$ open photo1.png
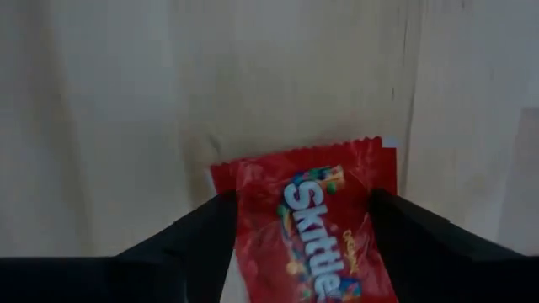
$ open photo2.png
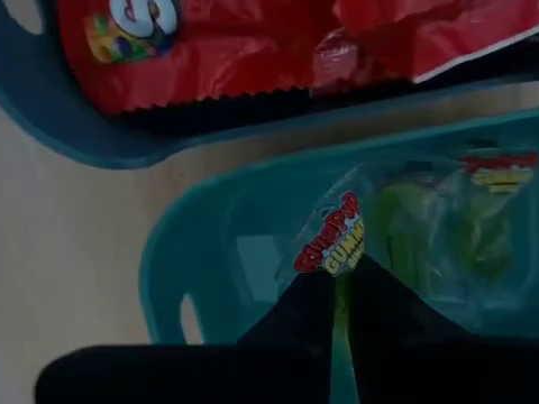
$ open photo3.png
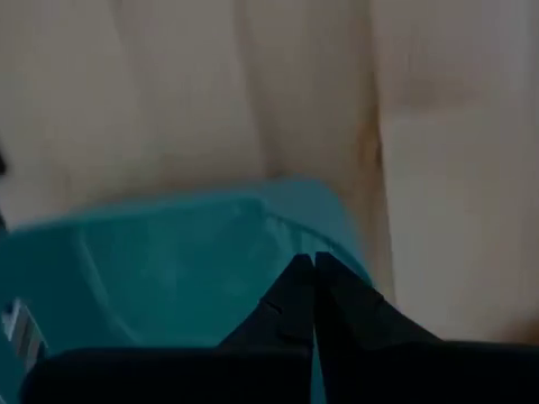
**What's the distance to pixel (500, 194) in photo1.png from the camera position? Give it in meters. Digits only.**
0.119

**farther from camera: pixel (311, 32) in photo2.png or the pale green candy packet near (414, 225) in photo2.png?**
pale green candy packet near (414, 225) in photo2.png

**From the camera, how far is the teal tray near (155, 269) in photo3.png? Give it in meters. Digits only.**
0.178

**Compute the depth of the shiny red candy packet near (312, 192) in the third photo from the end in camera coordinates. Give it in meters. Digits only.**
0.101

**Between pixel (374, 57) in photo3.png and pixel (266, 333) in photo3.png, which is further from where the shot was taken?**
pixel (374, 57) in photo3.png

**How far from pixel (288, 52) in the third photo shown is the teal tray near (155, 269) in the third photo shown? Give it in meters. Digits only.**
0.117

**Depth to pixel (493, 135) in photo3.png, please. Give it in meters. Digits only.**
0.124

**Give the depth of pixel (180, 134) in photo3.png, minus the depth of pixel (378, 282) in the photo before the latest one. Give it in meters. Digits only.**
0.070

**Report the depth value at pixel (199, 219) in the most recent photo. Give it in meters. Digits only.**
0.163

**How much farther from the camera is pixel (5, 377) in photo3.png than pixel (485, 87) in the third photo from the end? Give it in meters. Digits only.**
0.052

